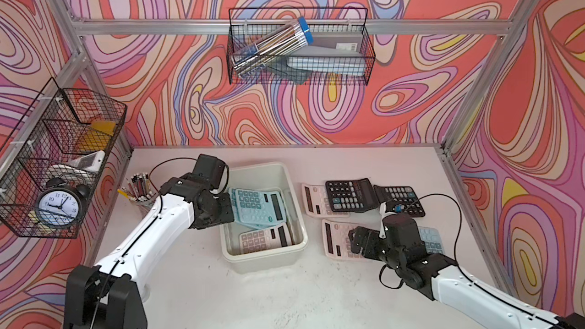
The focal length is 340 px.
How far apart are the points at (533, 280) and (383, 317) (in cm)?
40.1
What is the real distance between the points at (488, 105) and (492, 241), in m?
0.422
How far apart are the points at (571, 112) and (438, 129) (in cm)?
48.6
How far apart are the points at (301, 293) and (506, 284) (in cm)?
58.9
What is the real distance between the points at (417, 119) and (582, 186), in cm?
54.9
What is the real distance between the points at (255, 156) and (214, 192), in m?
0.547
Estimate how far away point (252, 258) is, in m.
0.806
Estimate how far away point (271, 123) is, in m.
1.192
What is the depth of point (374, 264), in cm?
94.3
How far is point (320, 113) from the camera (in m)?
1.170
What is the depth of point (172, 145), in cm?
125.6
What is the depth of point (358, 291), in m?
0.893
